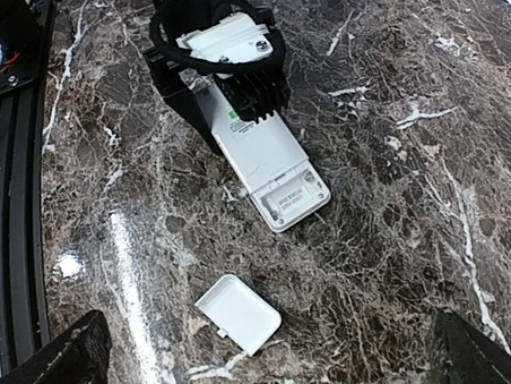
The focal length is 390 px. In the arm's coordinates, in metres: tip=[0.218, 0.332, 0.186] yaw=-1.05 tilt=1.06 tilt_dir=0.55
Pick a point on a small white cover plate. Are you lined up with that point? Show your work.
Small white cover plate: at (244, 316)
Going straight down, the gripper lands at: (282, 362)
Gap right in the image ≈ -0.027 m
Gap up in the image ≈ 0.034 m
Image right, in the arm's axes = (cos(yaw), sin(yaw)) = (cos(-1.05), sin(-1.05)) = (0.498, -0.867)
Image up, in the arm's axes = (-sin(yaw), cos(yaw)) = (0.867, 0.498)
Move = gap right · image right + gap up · image up = -0.027 · (0.498, -0.867) + 0.034 · (0.867, 0.498) = (0.016, 0.040) m
New position = tip + move = (0.218, 0.332) + (0.016, 0.040) = (0.234, 0.372) m
Length of the move = √(0.016² + 0.040²) = 0.043 m
Lined up (within 0.02 m)? 0.043 ≥ 0.02, so no
